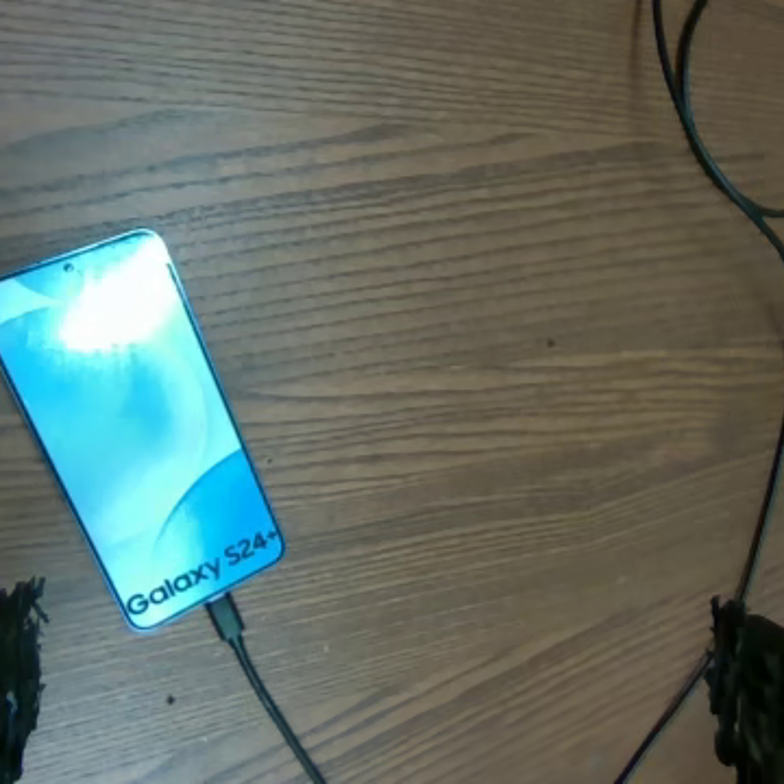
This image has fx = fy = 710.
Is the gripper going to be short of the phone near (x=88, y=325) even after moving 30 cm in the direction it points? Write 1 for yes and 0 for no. 0
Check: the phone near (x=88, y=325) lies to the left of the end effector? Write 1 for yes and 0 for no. 1
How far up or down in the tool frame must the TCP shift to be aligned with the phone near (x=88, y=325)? 2.7 cm down
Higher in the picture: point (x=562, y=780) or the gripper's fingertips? the gripper's fingertips
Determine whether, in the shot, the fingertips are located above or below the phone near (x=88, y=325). below
